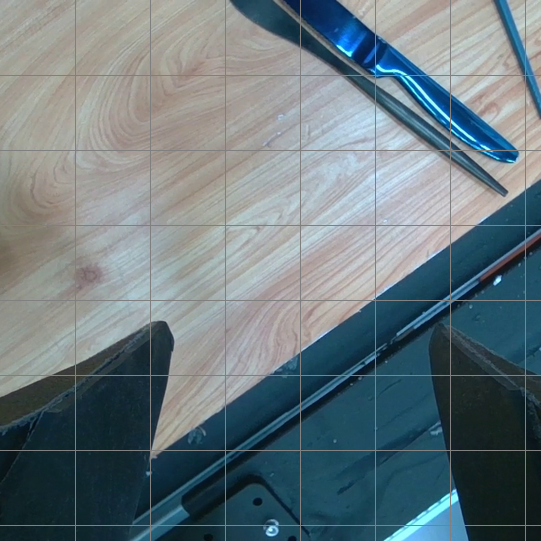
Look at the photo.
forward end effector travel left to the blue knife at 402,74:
18.8 cm
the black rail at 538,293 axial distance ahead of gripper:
12.4 cm
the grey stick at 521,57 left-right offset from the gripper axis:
right 13.1 cm
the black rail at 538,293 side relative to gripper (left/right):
right
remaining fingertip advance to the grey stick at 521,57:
20.8 cm
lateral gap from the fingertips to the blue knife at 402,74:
right 5.6 cm
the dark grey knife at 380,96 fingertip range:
18.4 cm
